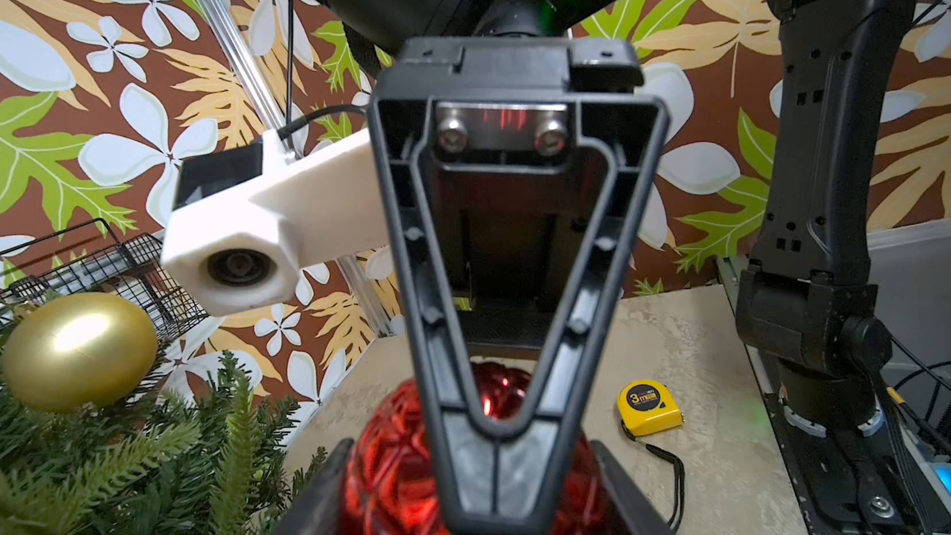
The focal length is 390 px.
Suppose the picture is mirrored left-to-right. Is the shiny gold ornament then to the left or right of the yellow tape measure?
Right
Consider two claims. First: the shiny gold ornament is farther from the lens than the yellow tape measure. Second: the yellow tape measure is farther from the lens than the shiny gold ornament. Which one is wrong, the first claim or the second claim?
The first claim
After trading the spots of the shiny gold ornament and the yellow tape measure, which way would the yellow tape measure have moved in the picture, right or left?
Left
